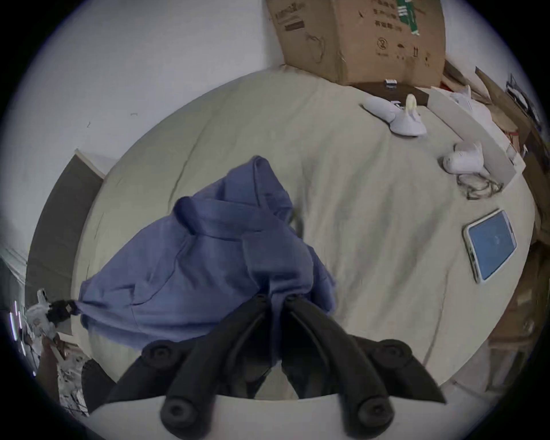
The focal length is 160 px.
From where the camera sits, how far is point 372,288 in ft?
0.40

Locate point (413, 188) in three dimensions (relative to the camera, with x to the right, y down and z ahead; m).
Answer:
(0.171, -0.039, 0.150)

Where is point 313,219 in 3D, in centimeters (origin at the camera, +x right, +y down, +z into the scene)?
(4.0, -0.1, 16.6)

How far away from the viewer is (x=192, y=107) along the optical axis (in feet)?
1.85

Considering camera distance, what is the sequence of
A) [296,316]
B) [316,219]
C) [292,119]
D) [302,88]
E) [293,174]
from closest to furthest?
[296,316] → [316,219] → [293,174] → [292,119] → [302,88]

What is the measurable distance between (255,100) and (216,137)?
17.7cm

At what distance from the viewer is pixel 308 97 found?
0.30 m

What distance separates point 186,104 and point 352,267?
1.06 m

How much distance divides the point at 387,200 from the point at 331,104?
248 millimetres

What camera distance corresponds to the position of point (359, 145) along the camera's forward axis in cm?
20.0

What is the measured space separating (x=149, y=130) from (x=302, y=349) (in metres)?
1.21

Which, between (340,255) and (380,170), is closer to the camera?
(340,255)

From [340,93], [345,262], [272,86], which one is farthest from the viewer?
[272,86]

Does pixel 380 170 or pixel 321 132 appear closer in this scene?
pixel 380 170

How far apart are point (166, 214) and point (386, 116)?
1.382 feet

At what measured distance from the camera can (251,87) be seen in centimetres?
45.6

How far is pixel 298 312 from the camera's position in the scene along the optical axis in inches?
2.88

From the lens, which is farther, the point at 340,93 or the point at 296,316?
the point at 340,93

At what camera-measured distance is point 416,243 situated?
0.407 ft

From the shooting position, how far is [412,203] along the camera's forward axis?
14.3 cm

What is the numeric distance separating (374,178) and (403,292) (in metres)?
0.13

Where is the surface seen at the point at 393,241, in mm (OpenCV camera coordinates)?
(118, 21, 133)

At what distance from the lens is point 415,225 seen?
0.13m
